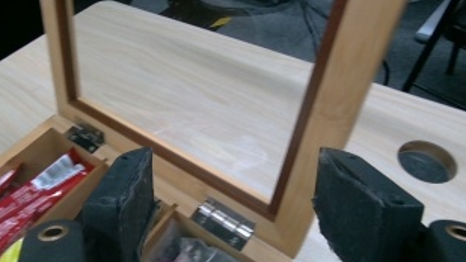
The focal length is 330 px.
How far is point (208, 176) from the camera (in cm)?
20.9
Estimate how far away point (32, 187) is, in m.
0.248
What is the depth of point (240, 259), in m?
0.195
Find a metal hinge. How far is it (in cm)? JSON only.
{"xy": [214, 216], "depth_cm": 20.9}
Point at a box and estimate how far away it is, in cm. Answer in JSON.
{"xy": [192, 185], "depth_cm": 21.5}
